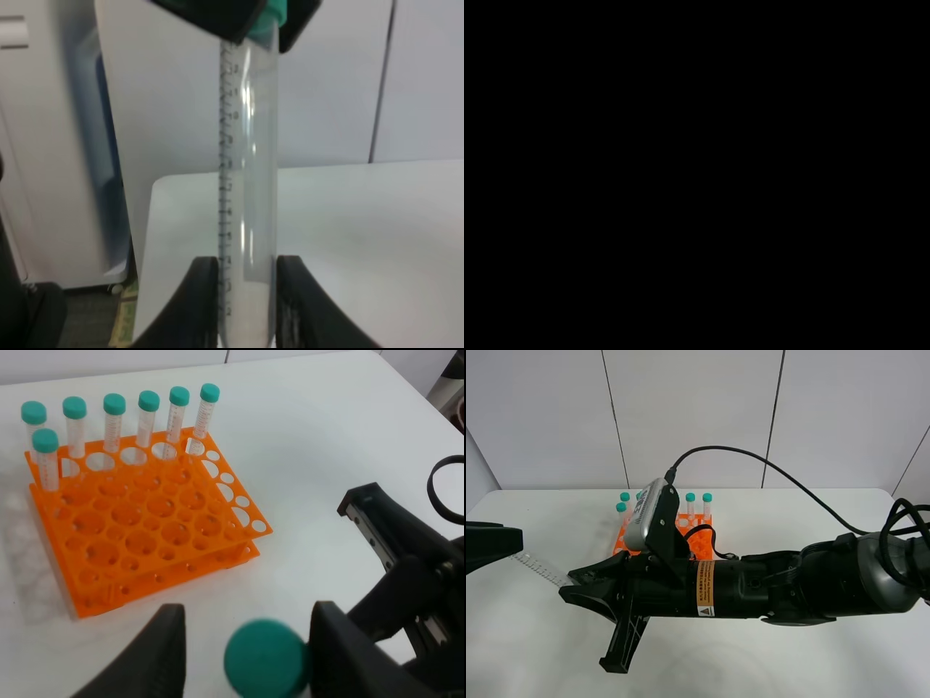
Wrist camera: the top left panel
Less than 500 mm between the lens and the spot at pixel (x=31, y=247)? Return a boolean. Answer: false
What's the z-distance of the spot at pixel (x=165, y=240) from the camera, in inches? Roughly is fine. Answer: 20 in
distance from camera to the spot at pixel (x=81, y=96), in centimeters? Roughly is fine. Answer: 93 cm
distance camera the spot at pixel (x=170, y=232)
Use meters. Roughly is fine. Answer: 0.53 m
